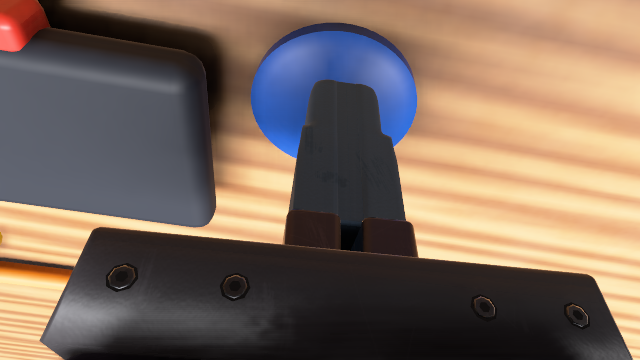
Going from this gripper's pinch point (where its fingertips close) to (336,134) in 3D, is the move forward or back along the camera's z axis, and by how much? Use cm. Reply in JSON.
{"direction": "back", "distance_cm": 3.1}

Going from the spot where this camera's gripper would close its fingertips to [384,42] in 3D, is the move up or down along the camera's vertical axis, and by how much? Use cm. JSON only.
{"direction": "up", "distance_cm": 3.0}

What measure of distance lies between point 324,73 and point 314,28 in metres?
0.015

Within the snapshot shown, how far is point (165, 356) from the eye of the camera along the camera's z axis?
0.186 ft

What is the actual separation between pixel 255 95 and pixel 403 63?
5.7 centimetres

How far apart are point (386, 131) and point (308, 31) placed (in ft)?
0.166

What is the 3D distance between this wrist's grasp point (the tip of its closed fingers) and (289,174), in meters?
0.067

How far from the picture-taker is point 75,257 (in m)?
0.272

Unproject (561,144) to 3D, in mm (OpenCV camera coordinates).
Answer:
(106, -16, 166)

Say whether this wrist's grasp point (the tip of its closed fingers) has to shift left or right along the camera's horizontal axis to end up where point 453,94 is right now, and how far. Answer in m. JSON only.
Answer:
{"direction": "right", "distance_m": 0.048}

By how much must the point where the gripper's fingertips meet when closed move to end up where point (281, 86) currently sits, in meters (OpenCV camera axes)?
(-0.019, -0.017, 0.012)

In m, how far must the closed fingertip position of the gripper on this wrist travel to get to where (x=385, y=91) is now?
0.026

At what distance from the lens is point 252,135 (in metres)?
0.173

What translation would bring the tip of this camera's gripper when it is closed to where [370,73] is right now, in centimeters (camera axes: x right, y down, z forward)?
(1.3, -2.0, 0.5)

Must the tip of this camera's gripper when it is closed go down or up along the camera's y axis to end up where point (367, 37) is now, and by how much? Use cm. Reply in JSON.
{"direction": "up", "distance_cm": 3.0}

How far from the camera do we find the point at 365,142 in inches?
3.87

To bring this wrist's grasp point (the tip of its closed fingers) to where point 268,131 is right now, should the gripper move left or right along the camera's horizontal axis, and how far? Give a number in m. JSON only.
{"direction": "left", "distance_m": 0.027}

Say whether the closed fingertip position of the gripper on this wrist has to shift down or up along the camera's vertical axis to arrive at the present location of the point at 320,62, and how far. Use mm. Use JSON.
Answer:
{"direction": "up", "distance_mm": 23}

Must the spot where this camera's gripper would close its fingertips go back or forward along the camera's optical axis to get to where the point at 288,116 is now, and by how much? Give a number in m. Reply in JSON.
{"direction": "forward", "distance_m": 0.022}

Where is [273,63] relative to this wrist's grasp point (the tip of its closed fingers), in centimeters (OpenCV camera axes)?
(-2.2, -2.4, 0.6)
